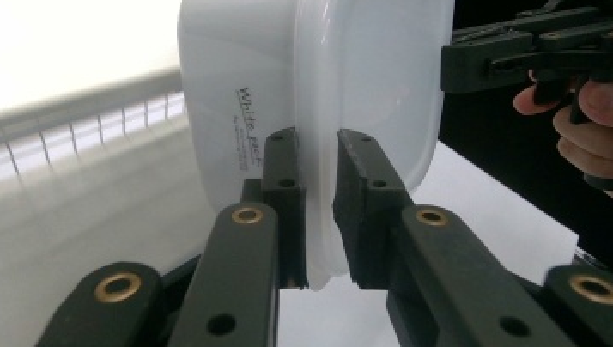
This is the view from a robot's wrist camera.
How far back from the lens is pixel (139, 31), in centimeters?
approximately 55.2 centimeters
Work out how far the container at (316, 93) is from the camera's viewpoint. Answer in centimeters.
approximately 11.4 centimeters
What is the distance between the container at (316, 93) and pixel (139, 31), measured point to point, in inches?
approximately 21.3 inches
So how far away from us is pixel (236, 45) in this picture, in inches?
approximately 5.4 inches
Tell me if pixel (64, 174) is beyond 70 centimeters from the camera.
no
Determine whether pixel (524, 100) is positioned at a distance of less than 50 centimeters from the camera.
yes
